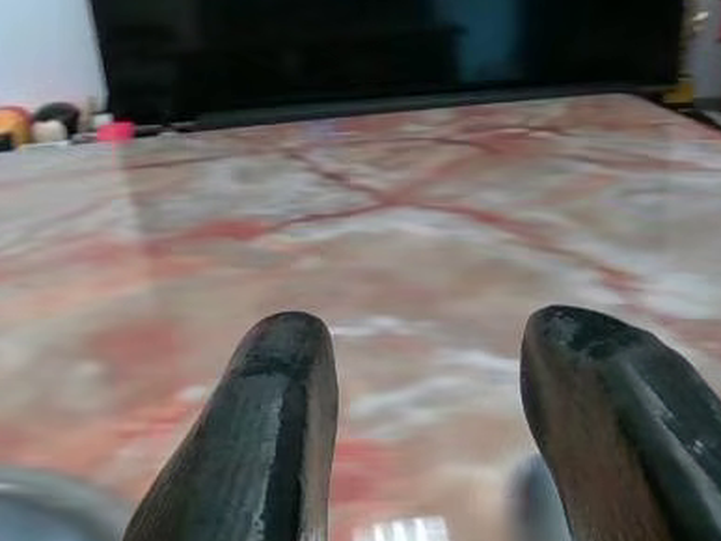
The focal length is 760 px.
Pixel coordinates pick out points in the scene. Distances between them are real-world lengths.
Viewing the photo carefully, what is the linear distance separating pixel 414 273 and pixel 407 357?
8.6 cm

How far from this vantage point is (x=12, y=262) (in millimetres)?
460

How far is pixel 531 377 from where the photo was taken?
0.339 ft

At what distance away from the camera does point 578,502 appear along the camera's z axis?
0.280ft

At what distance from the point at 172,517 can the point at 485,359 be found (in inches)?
9.80

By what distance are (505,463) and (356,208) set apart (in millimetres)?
277

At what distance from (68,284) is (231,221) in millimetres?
116

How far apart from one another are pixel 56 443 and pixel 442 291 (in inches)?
7.18

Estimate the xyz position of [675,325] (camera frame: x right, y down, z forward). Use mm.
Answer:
(131, 23, 315)

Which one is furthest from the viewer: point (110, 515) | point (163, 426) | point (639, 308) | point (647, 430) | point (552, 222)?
point (552, 222)

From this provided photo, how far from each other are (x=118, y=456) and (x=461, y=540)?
0.124m

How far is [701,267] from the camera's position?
36.6 cm

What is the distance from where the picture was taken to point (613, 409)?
2.82 inches

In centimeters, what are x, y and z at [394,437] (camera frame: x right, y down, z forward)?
(1.2, 5.7, 25.8)

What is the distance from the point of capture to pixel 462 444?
9.91 inches

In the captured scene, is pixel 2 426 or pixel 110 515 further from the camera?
pixel 2 426

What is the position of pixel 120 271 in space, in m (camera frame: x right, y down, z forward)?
(-0.137, 0.001, 0.428)

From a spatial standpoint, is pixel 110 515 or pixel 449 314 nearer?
pixel 110 515

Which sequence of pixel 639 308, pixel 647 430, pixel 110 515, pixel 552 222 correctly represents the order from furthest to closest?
1. pixel 552 222
2. pixel 639 308
3. pixel 110 515
4. pixel 647 430

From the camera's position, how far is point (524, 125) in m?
0.672

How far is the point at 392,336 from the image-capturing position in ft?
1.062

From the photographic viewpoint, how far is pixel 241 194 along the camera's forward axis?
55.2 centimetres

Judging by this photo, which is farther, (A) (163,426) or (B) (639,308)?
(B) (639,308)
